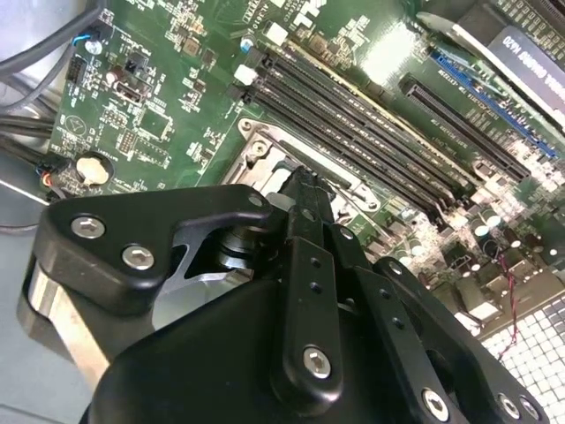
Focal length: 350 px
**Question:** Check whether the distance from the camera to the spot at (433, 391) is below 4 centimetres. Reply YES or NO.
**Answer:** NO

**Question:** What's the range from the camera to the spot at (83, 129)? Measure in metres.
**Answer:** 0.21 metres

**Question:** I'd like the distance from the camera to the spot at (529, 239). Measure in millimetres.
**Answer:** 228 millimetres

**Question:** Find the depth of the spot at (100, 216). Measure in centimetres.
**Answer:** 7 centimetres

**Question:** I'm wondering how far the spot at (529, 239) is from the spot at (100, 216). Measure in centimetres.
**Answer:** 25 centimetres

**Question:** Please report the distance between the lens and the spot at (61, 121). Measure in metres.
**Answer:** 0.21 metres

